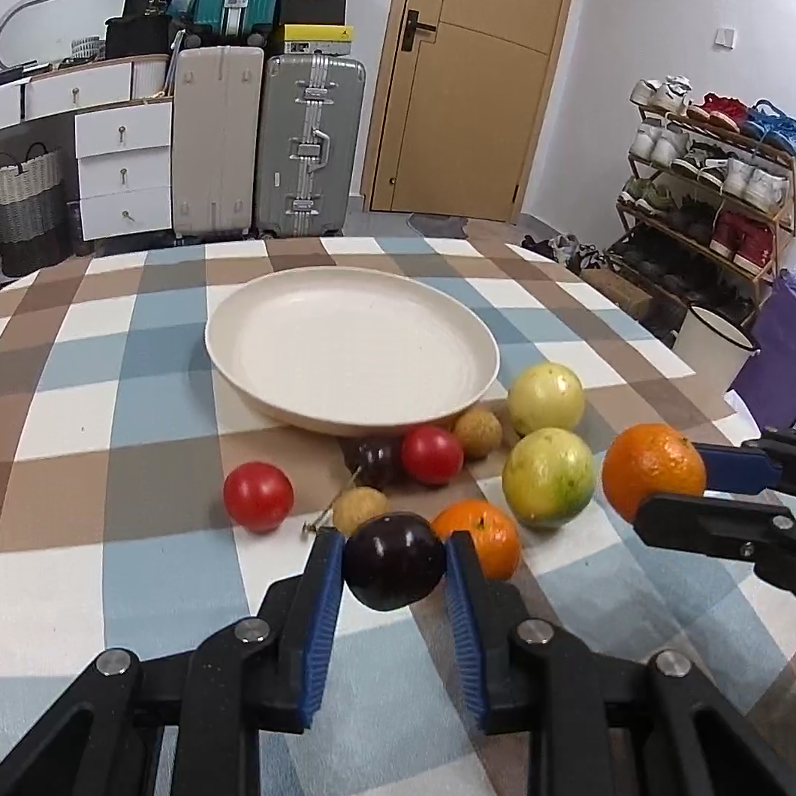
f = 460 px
Which side of the orange at [650, 459], left or right from the camera's view, can a gripper come in from sideways with no risk of bumping the small brown fruit at [479, 432]?
right
To put the orange at [650, 459] on the opposite side of the red tomato at [257, 493] in the camera's view, should it be moved left or right?
left
For which would a laser rangefinder at the camera measure a longer light flight time: the red tomato at [257, 493] or the orange at [650, 459]?
the red tomato
Ignoring the half of the frame that the red tomato at [257, 493] is in, which half remains to look at, left or right?
right
